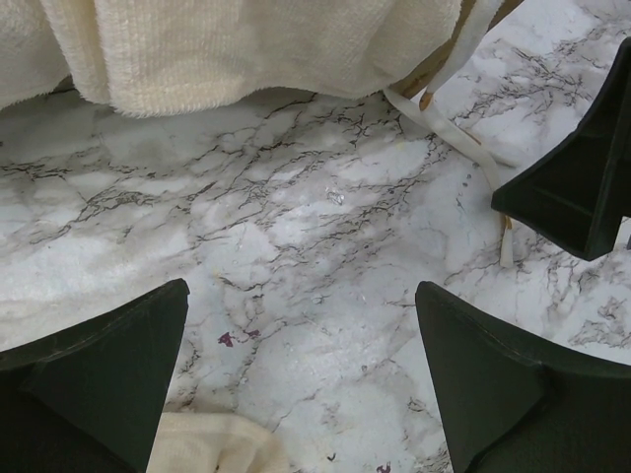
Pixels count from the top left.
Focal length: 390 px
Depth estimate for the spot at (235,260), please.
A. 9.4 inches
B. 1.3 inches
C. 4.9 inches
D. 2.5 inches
A. 9.4 inches
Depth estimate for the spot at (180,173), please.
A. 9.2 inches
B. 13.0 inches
A. 9.2 inches
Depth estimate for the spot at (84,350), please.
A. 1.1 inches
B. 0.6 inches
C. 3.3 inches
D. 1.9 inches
C. 3.3 inches
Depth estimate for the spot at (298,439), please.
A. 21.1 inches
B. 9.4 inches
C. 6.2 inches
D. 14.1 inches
B. 9.4 inches
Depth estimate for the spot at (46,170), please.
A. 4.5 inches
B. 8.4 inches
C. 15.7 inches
B. 8.4 inches
